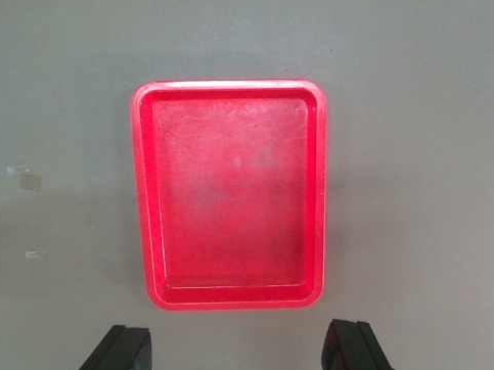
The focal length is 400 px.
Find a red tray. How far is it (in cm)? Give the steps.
Location: (229, 152)
Opposite edges: (228, 80), (232, 307)
Size in the image = sqrt((232 - 228)^2 + (307 - 80)^2) = 227 px
Physical size ≈ 33.1 cm
Depth = focal length * physical size / size in the image = 400 * 33.1 / 227 = 58.3 cm
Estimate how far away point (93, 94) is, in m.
0.552
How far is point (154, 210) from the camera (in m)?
0.577
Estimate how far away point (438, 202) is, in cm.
59.8
